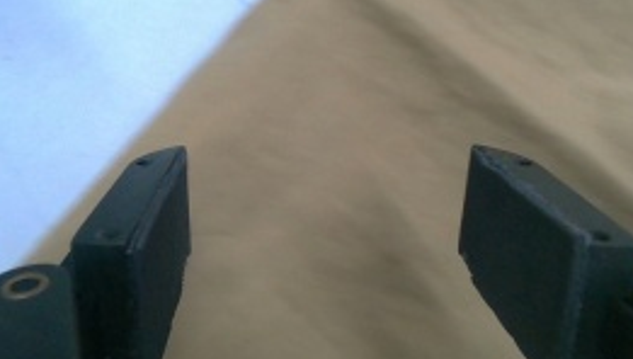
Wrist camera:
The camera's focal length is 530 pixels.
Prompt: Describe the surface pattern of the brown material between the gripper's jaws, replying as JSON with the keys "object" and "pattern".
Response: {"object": "brown material", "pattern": "plain with soft creases"}

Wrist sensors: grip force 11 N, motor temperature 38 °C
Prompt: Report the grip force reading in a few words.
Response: 11 N

Prompt: What's the depth to the spot at pixel <197, 287>? Measure in centimeters.
Response: 13.8 centimeters

Prompt: How far away does the tan fabric at <442, 57> sit from the point where this was shot? Measure in centimeters.
Response: 16.0 centimeters

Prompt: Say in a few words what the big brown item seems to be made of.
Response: Cloth or fabric

Prompt: How far away does the spot at pixel <30, 1> sit from the point where this was shot? Measure in centimeters.
Response: 18.0 centimeters

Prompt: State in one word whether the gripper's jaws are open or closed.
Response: Open

